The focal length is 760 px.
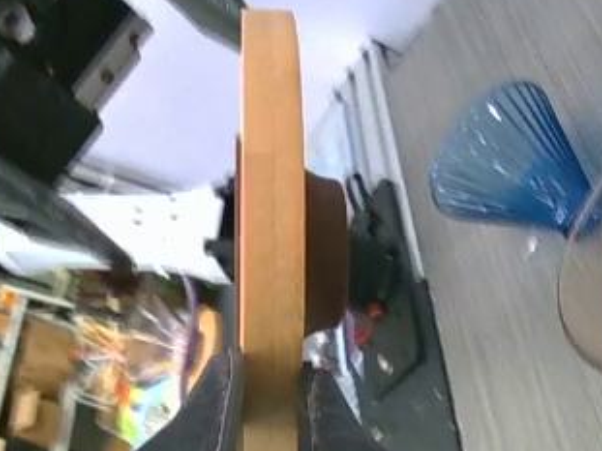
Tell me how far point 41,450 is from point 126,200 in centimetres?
366.1

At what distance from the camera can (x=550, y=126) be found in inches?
17.50

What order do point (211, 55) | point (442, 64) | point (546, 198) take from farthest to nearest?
point (211, 55) → point (442, 64) → point (546, 198)

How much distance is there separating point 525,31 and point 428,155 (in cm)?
12.7

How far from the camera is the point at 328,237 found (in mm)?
174

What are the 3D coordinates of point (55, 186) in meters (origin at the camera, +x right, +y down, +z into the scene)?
(-0.106, -0.016, 0.326)

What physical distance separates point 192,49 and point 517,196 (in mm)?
485

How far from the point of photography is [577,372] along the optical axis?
411 mm

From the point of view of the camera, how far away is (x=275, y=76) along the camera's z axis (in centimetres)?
14.4

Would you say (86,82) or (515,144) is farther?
(515,144)

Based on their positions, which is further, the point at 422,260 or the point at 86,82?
the point at 422,260

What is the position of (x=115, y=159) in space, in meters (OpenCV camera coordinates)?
(-0.227, -0.079, 0.929)

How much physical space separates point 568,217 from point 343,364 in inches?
11.21

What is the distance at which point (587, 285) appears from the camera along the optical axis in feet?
0.77

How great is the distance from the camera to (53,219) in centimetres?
27.5

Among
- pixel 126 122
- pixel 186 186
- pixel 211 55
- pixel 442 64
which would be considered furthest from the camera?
pixel 186 186

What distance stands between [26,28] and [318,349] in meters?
0.46

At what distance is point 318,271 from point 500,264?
0.36 m

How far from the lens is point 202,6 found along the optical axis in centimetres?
28.9

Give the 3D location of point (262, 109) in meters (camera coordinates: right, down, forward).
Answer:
(-0.007, -0.021, 0.142)

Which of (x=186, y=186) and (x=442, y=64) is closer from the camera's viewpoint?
(x=442, y=64)

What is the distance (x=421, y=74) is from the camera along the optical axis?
2.326ft

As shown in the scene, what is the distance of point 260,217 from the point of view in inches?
5.36
